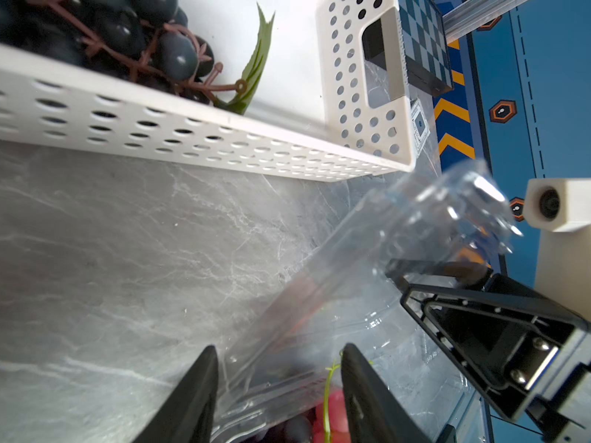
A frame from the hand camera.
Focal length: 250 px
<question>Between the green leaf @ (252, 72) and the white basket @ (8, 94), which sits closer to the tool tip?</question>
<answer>The white basket.</answer>
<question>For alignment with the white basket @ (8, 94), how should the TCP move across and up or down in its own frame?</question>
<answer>Left: 3.2 inches and up: 3.4 inches.</answer>
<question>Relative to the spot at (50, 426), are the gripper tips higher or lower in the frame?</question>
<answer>Higher.</answer>
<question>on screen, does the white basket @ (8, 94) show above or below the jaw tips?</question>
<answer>Above.</answer>
